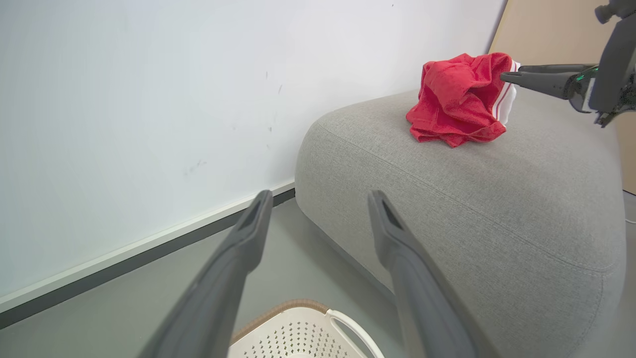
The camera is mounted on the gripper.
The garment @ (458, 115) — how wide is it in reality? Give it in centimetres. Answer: approximately 16 centimetres
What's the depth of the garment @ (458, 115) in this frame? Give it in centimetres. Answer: approximately 37 centimetres
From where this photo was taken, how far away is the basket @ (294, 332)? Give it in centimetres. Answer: approximately 38 centimetres
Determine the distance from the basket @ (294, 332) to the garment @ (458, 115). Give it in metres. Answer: approximately 0.43 metres
